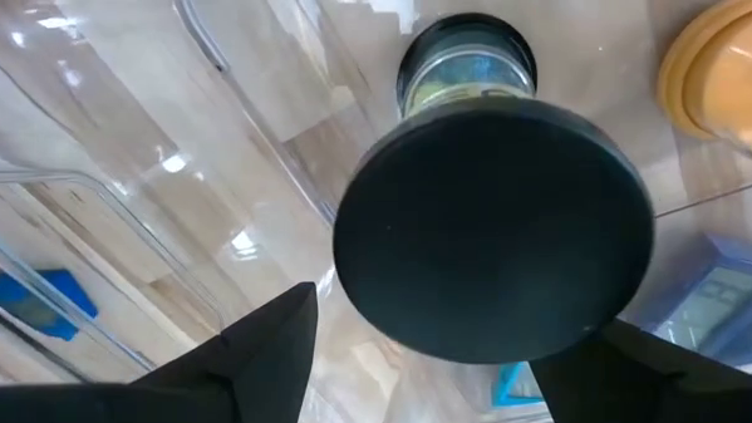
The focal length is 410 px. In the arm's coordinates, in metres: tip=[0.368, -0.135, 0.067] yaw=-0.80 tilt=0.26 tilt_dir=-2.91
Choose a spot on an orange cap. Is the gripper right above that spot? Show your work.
Orange cap: at (719, 75)
Where the gripper would land: (435, 179)
Gap right in the picture ≈ 0.076 m
Gap up in the picture ≈ 0.049 m
Picture right, in the arm's axes = (cos(yaw), sin(yaw)) = (cos(-0.80), sin(-0.80)) = (0.697, -0.717)
Picture up, in the arm's axes = (-sin(yaw), cos(yaw)) = (0.717, 0.697)
Move = gap right * picture right + gap up * picture up = 0.076 * (0.697, -0.717) + 0.049 * (0.717, 0.697) = (0.088, -0.020) m
Target = tip + move = (0.368, -0.135) + (0.088, -0.020) = (0.456, -0.155) m
Length of the move = sqrt(0.088^2 + (-0.020)^2) = 0.090 m
Lined up (within 0.02 m)? 0.090 >= 0.02, so no
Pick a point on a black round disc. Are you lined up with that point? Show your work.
Black round disc: at (497, 232)
Where the gripper would land: (435, 179)
Gap right in the picture ≈ 0.010 m
Gap up in the picture ≈ 0.042 m (measured in the arm's xy plane; from this camera angle, the point appears below the landing spot)
Picture right, in the arm's axes = (cos(yaw), sin(yaw)) = (cos(-0.80), sin(-0.80)) = (0.697, -0.717)
Picture up, in the arm's axes = (-sin(yaw), cos(yaw)) = (0.717, 0.697)
Move = gap right * picture right + gap up * picture up = 0.010 * (0.697, -0.717) + 0.042 * (0.717, 0.697) = (0.037, 0.022) m
Target = tip + move = (0.368, -0.135) + (0.037, 0.022) = (0.405, -0.113) m
Length of the move = sqrt(0.037^2 + 0.022^2) = 0.043 m
Lined up (within 0.02 m)? 0.043 >= 0.02, so no
